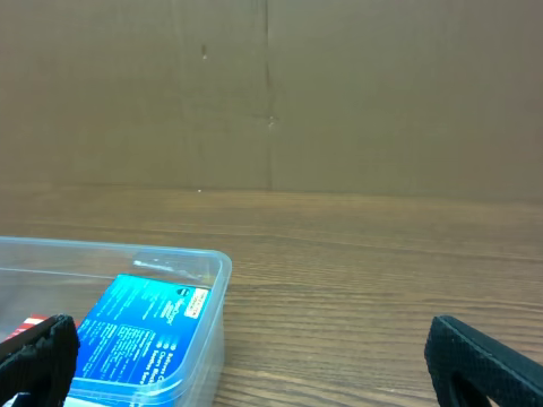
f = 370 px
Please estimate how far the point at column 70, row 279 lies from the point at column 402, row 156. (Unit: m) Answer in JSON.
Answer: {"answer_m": 0.496}
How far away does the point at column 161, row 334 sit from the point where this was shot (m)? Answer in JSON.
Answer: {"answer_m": 0.252}
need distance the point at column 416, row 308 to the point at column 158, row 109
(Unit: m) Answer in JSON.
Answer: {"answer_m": 0.492}
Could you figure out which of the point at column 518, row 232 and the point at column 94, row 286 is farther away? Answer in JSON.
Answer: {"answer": "point at column 518, row 232"}
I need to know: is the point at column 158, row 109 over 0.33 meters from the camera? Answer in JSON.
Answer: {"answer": true}
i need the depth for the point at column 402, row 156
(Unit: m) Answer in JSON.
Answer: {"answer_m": 0.595}
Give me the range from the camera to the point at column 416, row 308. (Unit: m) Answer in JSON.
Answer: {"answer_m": 0.378}
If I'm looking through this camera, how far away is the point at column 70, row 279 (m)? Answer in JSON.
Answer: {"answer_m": 0.322}
